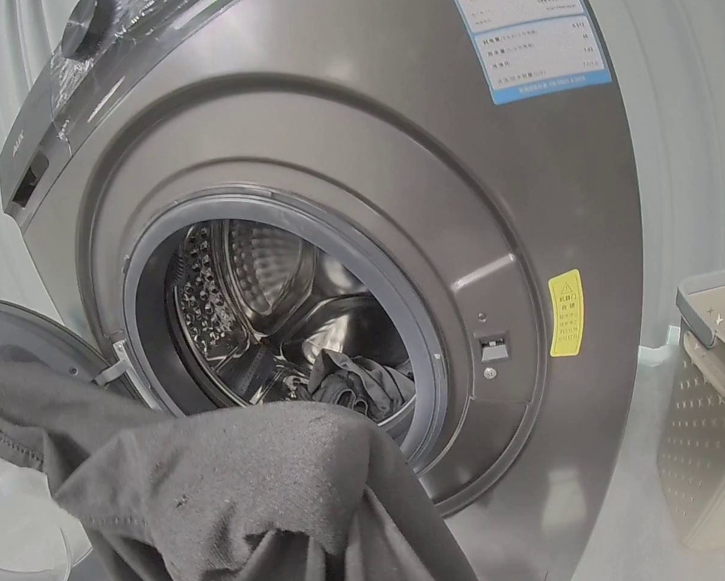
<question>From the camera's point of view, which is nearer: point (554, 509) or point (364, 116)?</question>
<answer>Point (364, 116).</answer>
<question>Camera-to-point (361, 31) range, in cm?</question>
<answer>13.9 centimetres.</answer>
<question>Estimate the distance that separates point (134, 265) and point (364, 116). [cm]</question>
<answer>23.3 centimetres.</answer>
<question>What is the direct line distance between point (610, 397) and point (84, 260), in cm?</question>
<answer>49.0 centimetres.</answer>
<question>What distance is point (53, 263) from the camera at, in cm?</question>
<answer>27.1 centimetres.</answer>
